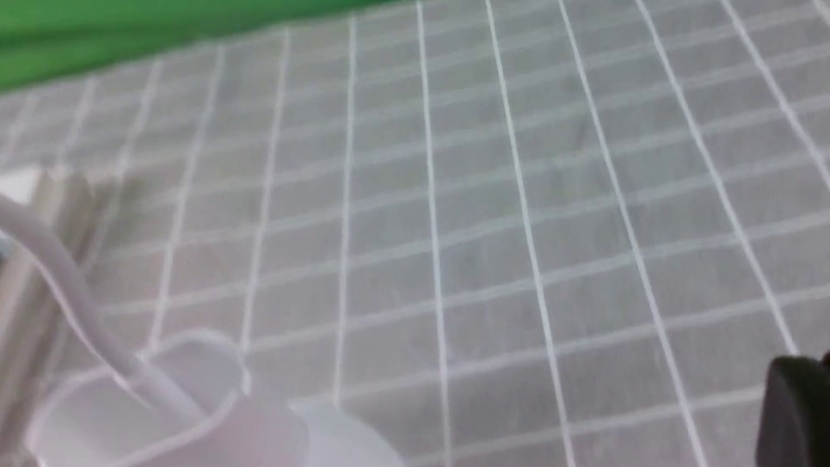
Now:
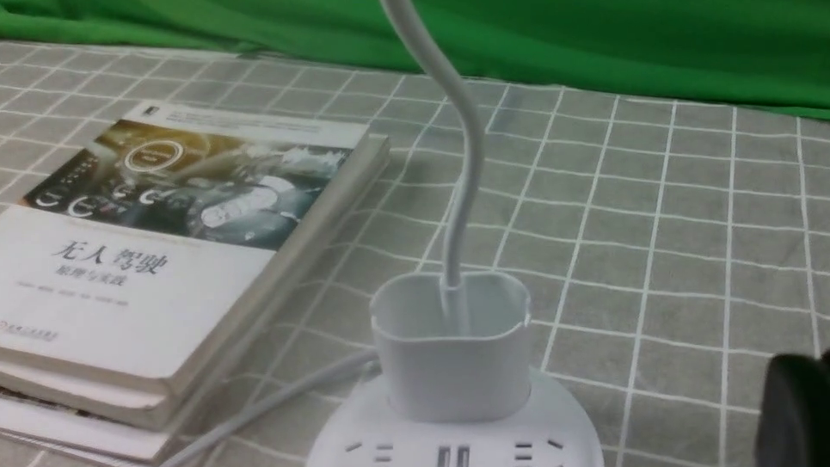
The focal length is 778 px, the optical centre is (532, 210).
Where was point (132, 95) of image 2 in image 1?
out of view
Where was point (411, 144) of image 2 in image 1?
[118, 162]
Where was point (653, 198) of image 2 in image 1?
[420, 125]
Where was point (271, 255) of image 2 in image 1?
out of view
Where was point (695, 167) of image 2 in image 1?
[458, 72]
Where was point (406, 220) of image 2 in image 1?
[130, 263]
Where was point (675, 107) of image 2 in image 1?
[420, 9]
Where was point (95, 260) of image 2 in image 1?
out of view
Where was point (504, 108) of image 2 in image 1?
[223, 78]
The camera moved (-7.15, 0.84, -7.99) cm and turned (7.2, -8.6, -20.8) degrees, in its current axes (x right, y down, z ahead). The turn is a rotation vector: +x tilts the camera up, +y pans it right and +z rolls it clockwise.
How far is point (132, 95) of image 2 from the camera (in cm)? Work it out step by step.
Same point in image 1: out of view, so can't triangulate
Depth by eye ≈ 67.4 cm
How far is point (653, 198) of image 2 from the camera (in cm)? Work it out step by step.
Same point in image 1: (420, 125)
Lens distortion: small
Corrected for the turn = (420, 125) rotated by (-7.2, 8.6, 20.8) degrees = (555, 209)
Shift in x = 555 − 653 = -98 px
Pixels from centre = 555 − 532 = 23 px
Depth = (focal length × move right − pixels from centre × move ahead) ÷ shift = (778 × (-7.15) − 23 × (-7.99)) ÷ (-98) = (-5562.7 − (-183.77)) ÷ (-98) = -5378.93 ÷ (-98) = 54.9 cm
